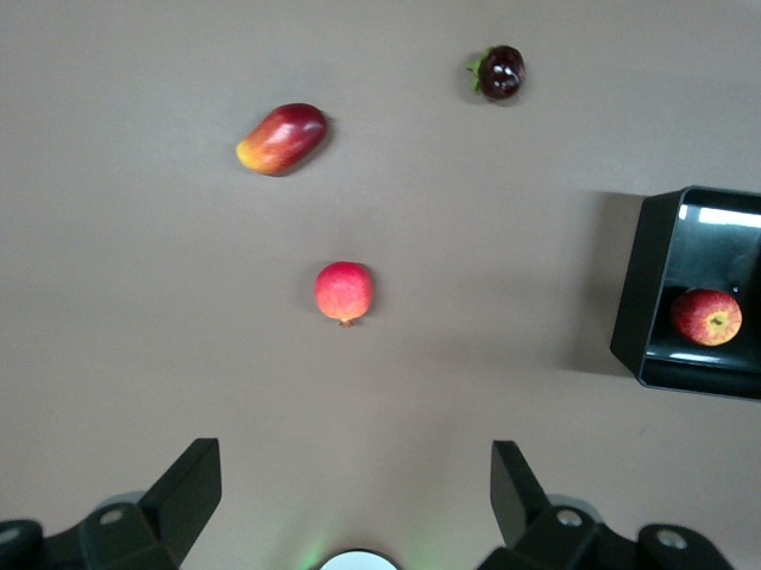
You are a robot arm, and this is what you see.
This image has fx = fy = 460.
Horizontally in the photo, is the path from the small round red fruit seen at x=345, y=282 to the apple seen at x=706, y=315 to the right or to the left?
Answer: Right
In this image, would the apple be right or left of the dark purple fruit seen at x=501, y=70?
Answer: Right
In this photo, would you say the dark purple fruit seen at x=501, y=70 is down or up from the small round red fruit seen at x=345, y=282?
Answer: Up
To drag the apple across to the dark purple fruit seen at x=501, y=70, does it go up or down in the image?
Answer: Up
